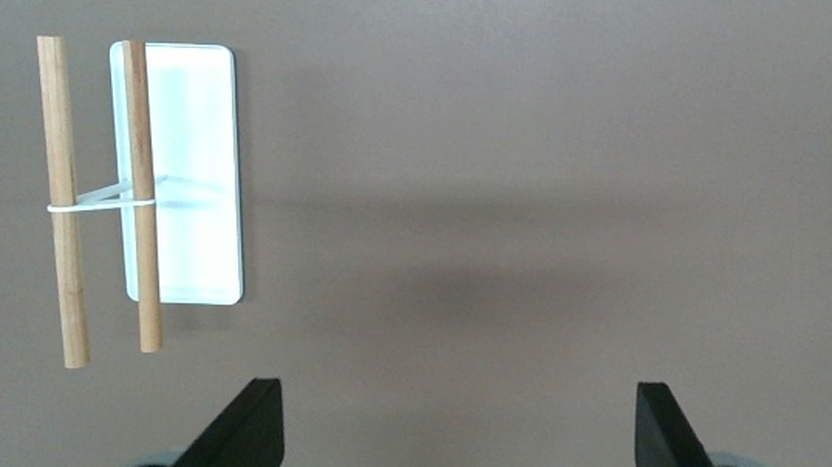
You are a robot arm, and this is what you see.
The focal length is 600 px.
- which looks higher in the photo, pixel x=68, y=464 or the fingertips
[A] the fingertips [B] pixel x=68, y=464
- [A]
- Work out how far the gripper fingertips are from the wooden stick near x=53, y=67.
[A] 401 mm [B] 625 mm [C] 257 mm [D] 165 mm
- [A]
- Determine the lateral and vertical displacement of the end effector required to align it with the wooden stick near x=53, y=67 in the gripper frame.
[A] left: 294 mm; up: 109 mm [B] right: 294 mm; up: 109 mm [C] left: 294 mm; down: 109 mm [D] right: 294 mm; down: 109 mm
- [A]
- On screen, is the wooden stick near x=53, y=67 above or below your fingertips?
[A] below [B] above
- [B]
